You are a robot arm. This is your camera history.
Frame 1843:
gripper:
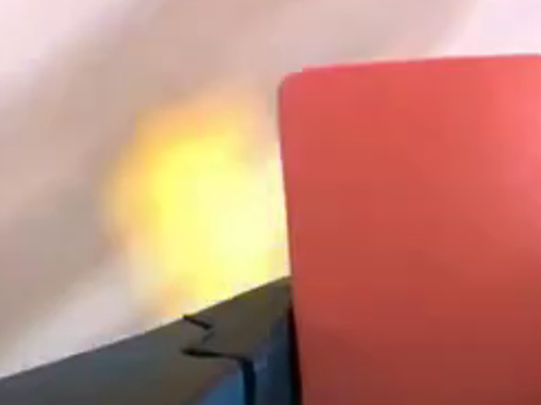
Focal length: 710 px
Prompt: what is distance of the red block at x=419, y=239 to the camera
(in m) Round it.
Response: 0.07

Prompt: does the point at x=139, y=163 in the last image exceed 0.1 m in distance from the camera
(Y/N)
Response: Y

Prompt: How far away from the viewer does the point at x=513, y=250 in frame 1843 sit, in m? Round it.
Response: 0.07

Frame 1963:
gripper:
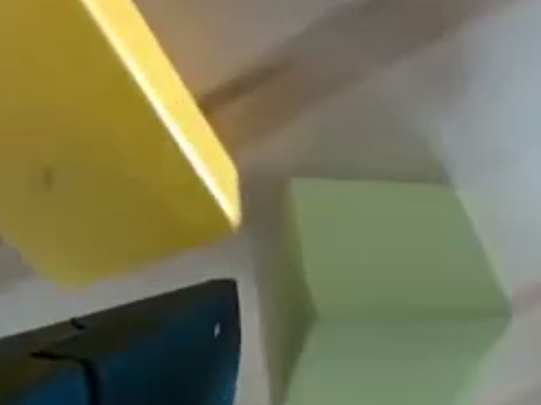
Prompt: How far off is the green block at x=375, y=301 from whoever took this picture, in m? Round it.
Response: 0.09

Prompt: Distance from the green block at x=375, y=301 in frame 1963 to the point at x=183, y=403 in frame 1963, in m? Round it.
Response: 0.03

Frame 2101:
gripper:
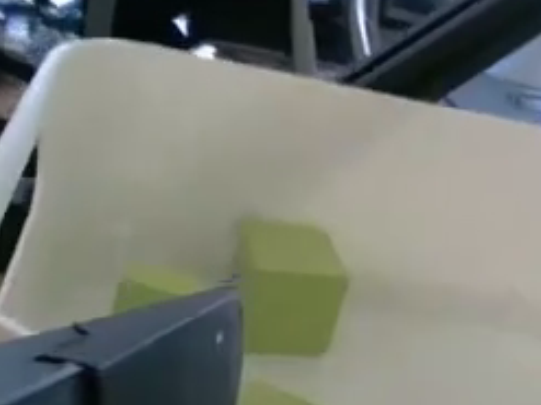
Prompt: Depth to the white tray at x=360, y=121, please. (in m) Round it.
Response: 0.23

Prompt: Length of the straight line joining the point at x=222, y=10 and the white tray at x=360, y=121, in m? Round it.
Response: 1.73

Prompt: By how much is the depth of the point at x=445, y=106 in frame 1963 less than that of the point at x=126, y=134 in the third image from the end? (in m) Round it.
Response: 0.09

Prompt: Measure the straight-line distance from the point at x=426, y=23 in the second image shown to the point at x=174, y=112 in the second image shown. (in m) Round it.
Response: 0.04

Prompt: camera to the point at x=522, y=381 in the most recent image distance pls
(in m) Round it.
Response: 0.23

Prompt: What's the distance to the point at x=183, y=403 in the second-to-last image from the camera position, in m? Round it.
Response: 0.08

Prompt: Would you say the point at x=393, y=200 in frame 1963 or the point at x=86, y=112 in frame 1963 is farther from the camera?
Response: point at x=393, y=200 in frame 1963

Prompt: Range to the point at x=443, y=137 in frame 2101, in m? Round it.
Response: 0.24

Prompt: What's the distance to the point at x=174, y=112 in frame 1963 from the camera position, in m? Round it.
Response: 0.09

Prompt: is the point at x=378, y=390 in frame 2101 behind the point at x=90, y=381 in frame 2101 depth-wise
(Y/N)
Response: Y

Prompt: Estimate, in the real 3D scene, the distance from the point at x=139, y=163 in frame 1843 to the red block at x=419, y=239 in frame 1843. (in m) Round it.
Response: 0.14

